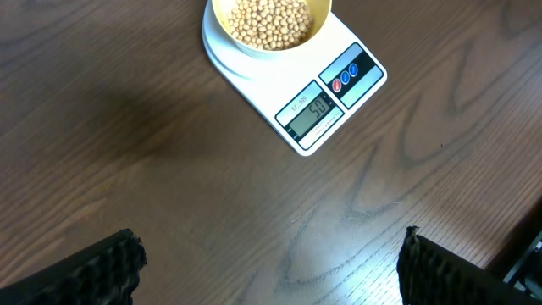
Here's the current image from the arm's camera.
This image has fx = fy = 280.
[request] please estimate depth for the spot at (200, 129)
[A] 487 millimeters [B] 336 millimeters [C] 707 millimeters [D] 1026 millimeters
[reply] B
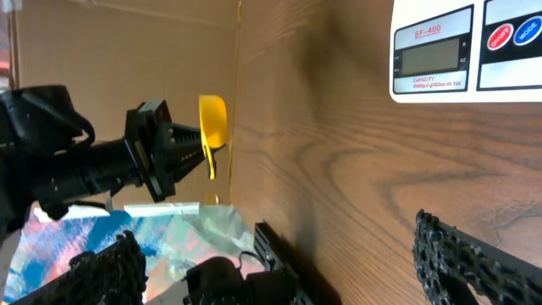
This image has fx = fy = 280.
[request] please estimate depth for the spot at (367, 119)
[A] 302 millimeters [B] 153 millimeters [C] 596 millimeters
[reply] A
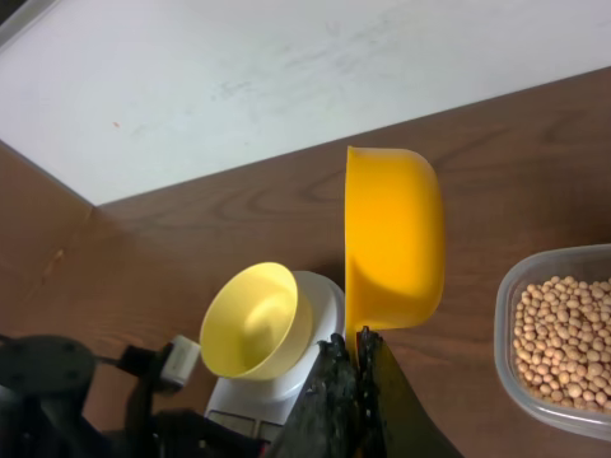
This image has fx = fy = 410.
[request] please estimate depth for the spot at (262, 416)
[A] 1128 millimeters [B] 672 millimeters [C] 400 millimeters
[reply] C
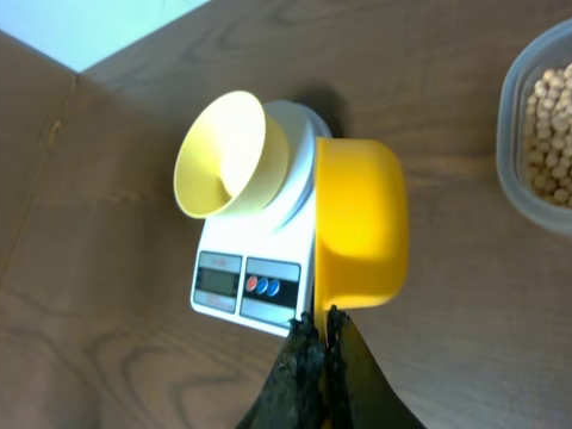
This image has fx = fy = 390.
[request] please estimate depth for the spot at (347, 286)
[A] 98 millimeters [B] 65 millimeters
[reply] A
